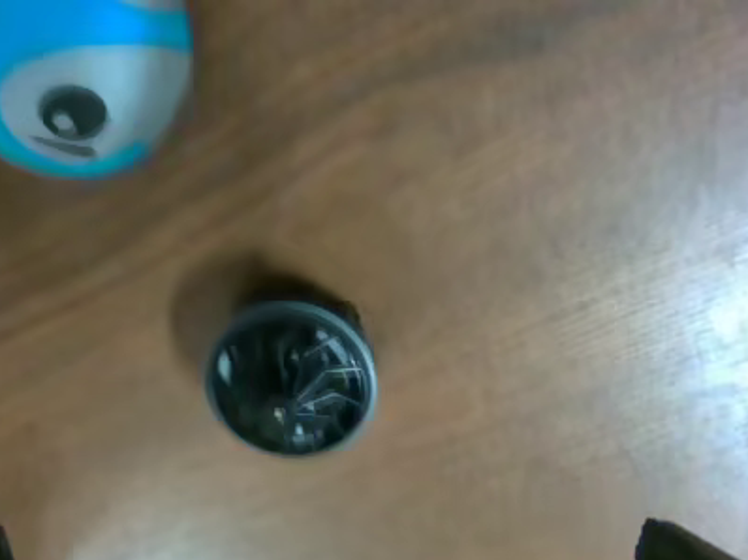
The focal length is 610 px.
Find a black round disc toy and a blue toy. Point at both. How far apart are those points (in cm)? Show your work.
Black round disc toy: pixel (290, 373), depth ≈ 17.8 cm
Blue toy: pixel (61, 74), depth ≈ 12.3 cm
Difference in the image plane ≈ 7.8 cm
Depth difference = 17.8 − 12.3 = 5.5 cm
Total distance = √(difference in the image plane² + depth difference²) = √(7.8² + 5.5²) = 9.5 cm
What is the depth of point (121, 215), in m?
0.193
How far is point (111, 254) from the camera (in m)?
0.199
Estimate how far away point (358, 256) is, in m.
0.188
